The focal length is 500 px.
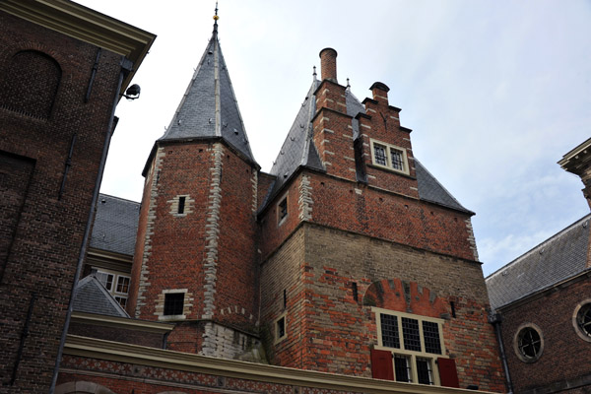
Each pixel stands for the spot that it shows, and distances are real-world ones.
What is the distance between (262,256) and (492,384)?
32.9ft

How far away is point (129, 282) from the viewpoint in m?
22.1

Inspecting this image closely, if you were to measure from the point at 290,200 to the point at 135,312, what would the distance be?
7142mm

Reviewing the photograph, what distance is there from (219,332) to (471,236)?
1145 centimetres

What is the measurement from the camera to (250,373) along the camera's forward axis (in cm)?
1297

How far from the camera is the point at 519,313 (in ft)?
65.2

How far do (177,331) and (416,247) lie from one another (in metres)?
9.57

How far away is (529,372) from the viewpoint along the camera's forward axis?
18672 mm

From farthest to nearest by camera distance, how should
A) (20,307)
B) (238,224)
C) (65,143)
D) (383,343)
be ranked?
1. (238,224)
2. (383,343)
3. (65,143)
4. (20,307)

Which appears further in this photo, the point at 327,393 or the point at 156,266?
the point at 156,266

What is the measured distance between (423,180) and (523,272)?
6.69 m

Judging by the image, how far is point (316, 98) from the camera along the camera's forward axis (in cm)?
2341

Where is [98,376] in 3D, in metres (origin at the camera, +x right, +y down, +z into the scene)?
(-4.36, 3.98, 11.13)

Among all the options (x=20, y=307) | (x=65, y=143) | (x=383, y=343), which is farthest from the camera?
(x=383, y=343)

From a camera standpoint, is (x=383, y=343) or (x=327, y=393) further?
(x=383, y=343)

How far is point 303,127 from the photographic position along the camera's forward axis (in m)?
23.9

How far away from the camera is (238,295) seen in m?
19.3

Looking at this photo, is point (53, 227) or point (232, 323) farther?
point (232, 323)

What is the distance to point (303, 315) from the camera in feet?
53.6

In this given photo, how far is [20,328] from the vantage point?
31.1ft

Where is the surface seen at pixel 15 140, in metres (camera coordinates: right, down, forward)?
(-6.26, -1.27, 11.22)

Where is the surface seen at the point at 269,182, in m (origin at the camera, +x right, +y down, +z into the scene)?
(-1.23, -0.67, 23.72)

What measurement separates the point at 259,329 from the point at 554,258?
13.3m
